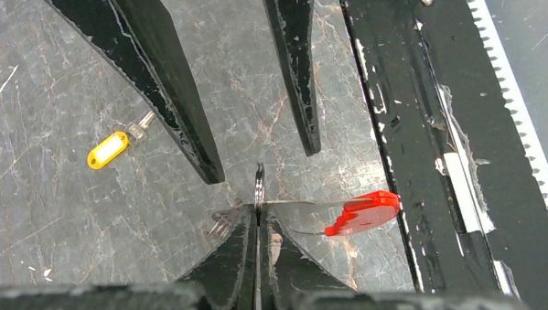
Is the point at (264, 39) less than 9.5 inches away from where the picture was taken?
A) Yes B) No
=> B
Any idea how far the point at (69, 172) is from the point at (284, 183)?
A) 9 inches B) 4 inches
=> A
Estimate the camera's range to the point at (437, 120).
A) 14 inches B) 10 inches C) 7 inches
=> A
Please tell me whether the point at (144, 5) or the point at (292, 172) is farther from the camera.
A) the point at (144, 5) B) the point at (292, 172)
=> B
